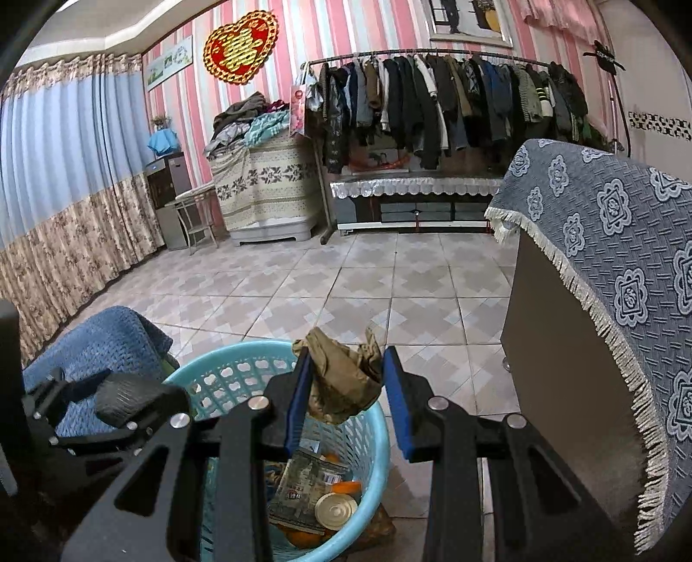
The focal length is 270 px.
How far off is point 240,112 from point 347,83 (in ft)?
2.84

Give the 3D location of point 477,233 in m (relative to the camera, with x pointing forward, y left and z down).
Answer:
(1.747, -0.947, -0.364)

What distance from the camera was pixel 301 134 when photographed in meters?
1.56

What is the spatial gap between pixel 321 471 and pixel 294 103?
6.156 ft

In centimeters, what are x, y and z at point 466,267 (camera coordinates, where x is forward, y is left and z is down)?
(136.9, -66.2, -9.1)

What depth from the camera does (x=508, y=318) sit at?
703mm

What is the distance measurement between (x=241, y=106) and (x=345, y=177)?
104.1cm

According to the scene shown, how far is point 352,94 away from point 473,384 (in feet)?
5.42

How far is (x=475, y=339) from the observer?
914mm

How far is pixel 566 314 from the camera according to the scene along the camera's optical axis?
37.4 centimetres

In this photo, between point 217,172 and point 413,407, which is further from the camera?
point 217,172

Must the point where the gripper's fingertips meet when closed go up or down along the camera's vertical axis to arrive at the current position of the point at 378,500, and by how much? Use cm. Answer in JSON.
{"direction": "down", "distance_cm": 10.9}

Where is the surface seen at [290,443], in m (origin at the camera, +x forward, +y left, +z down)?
(0.064, 0.016, 0.045)

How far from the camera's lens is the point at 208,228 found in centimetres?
237.7

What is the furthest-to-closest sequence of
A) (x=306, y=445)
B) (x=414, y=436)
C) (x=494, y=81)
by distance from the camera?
(x=494, y=81)
(x=306, y=445)
(x=414, y=436)

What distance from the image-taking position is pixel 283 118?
1594 mm

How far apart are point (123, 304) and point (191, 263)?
0.72m

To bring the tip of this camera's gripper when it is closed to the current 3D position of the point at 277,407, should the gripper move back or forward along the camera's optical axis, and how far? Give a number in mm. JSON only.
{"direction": "back", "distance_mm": 52}

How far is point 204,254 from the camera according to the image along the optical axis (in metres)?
2.15

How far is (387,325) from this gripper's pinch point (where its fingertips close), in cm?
96.0

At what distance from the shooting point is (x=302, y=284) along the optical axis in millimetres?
1443

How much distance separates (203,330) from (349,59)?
6.575 ft

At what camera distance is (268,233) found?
202.3 centimetres

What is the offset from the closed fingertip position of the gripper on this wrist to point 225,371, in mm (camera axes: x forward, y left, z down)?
(165, 151, 72)

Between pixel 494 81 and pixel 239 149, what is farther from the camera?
pixel 239 149

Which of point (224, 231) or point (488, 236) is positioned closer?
point (488, 236)

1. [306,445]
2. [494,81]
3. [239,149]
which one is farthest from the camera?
[239,149]
